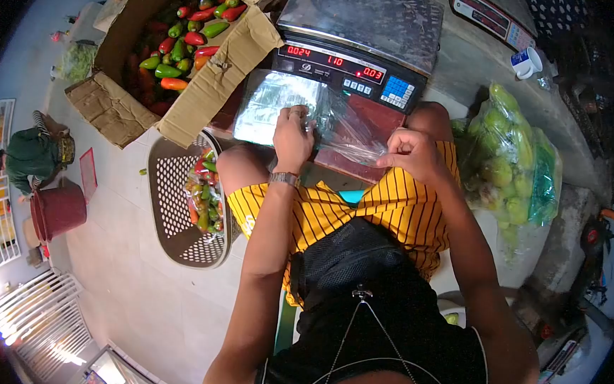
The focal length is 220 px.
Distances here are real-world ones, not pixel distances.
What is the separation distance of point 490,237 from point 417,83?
102.3 centimetres

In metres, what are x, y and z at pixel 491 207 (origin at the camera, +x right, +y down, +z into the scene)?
(0.575, 0.047, 0.503)

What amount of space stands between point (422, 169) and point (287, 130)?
0.895 feet

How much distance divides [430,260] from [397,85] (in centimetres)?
37.8

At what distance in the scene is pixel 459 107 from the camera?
2.631 ft

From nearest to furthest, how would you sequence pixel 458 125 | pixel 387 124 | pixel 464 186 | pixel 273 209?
pixel 273 209
pixel 387 124
pixel 464 186
pixel 458 125

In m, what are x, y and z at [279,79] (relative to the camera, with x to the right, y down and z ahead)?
(-0.068, -0.274, 0.480)

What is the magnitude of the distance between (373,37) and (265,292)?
0.512m

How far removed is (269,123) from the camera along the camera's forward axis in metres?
0.499

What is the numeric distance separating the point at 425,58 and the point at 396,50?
0.064 m

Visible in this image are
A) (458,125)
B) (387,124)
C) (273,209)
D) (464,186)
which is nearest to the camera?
(273,209)

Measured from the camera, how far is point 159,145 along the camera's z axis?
1.994 feet

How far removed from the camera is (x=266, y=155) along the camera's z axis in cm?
54.9

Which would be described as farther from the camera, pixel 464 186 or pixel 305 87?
pixel 464 186

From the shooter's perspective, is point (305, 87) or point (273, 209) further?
point (305, 87)

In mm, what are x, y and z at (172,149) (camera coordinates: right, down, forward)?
(-497, -160, 692)

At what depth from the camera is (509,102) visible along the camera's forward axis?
382 millimetres

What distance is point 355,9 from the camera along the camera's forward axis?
32.8 centimetres

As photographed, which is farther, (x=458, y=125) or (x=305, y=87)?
(x=458, y=125)

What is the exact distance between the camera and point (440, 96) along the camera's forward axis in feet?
2.623

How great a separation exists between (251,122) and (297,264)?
0.346 meters

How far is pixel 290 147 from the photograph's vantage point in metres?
0.440

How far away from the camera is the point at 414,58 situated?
33.9 cm
